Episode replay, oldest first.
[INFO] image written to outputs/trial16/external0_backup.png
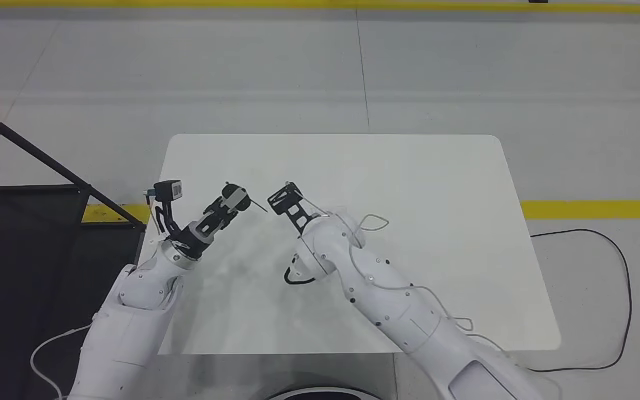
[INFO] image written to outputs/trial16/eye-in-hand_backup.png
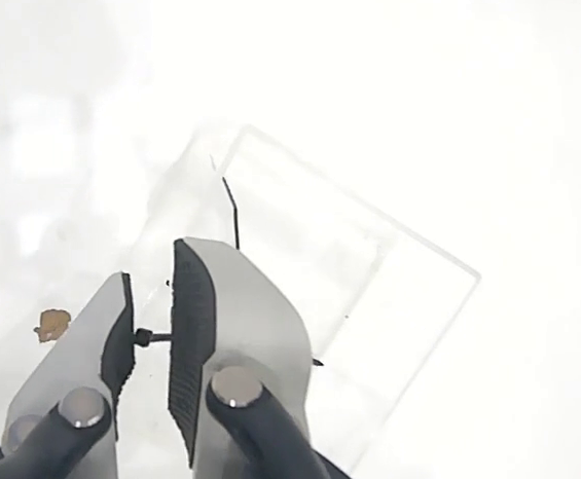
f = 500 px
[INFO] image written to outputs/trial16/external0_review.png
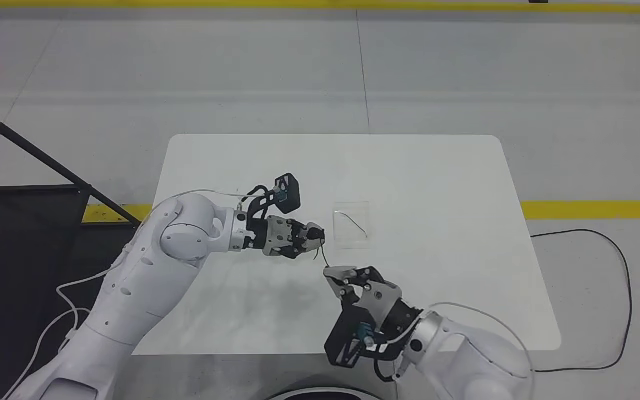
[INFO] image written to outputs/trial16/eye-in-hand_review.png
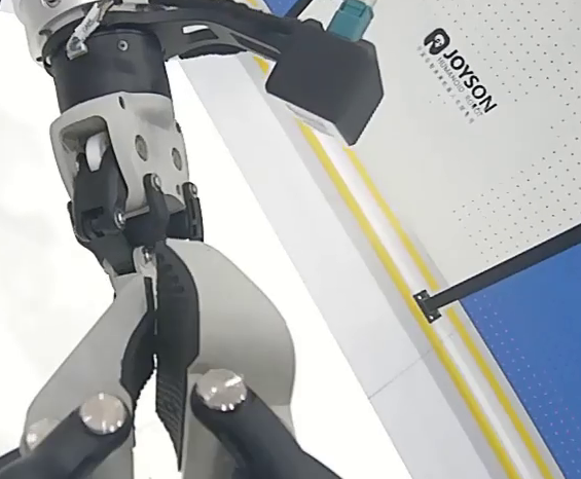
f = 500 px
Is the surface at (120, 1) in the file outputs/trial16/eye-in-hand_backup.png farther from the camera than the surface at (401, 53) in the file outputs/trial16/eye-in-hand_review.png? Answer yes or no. No.
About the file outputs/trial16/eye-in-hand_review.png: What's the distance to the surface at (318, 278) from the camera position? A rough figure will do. 176cm.
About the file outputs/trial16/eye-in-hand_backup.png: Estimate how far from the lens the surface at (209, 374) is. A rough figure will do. 9cm.
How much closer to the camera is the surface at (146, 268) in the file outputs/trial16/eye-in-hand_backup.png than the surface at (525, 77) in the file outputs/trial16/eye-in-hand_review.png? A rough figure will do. 166cm.
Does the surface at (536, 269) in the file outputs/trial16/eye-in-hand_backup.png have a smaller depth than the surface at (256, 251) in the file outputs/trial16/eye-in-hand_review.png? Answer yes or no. Yes.
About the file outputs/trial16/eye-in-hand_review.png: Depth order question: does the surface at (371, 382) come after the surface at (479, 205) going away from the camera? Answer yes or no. No.
